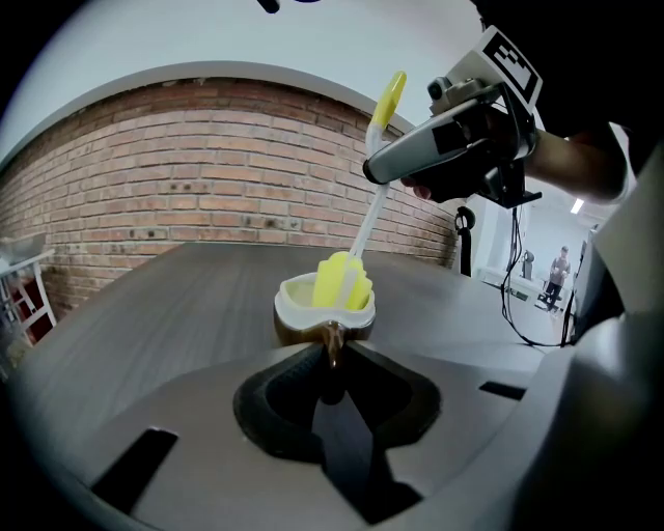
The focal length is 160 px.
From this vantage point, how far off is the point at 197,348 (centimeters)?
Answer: 11.7 centimeters
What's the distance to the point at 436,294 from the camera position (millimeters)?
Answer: 367 millimeters
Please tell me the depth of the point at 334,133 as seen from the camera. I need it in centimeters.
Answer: 56.4 centimeters
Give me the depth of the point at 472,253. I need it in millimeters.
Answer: 1114 millimeters
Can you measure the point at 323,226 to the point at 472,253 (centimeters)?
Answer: 134.8 centimeters
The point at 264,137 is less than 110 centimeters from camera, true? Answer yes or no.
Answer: yes
